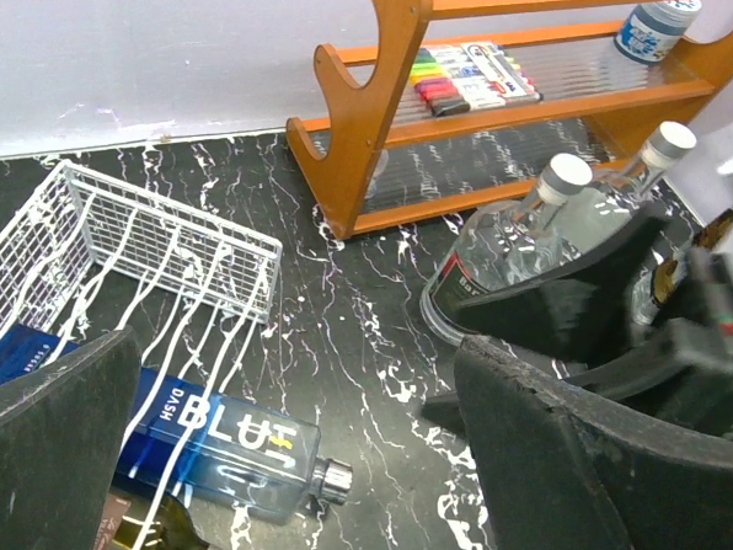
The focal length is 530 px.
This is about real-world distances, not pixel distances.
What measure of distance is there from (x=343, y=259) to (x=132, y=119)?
1.045ft

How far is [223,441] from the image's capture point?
0.40 meters

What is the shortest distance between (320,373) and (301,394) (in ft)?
0.10

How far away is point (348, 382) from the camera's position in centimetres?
54.0

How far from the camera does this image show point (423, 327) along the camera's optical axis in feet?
1.96

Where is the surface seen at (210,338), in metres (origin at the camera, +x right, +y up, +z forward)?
(-0.158, -0.065, 0.524)

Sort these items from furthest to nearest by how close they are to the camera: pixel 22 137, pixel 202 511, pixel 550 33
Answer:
1. pixel 550 33
2. pixel 22 137
3. pixel 202 511

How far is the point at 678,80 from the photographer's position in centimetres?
71.2

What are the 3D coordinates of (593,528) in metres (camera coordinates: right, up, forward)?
(0.033, -0.038, 0.083)

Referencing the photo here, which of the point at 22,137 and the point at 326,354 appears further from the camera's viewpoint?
the point at 22,137

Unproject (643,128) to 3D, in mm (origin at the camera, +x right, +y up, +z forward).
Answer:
(387, 206, 796)

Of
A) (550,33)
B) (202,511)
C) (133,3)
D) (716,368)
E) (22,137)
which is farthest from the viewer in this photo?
(550,33)

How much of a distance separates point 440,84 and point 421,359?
0.29m

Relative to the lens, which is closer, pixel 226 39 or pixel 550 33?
pixel 226 39

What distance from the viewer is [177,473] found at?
405 mm

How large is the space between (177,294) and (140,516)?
9.34 inches

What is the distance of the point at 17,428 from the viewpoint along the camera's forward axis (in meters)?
0.08

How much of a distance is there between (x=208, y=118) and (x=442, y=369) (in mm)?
427

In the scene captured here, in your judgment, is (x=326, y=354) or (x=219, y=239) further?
(x=326, y=354)

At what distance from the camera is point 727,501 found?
0.06m

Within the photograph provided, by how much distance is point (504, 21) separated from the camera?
69.5 centimetres

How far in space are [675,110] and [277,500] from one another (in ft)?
2.31

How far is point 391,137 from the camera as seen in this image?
514 mm
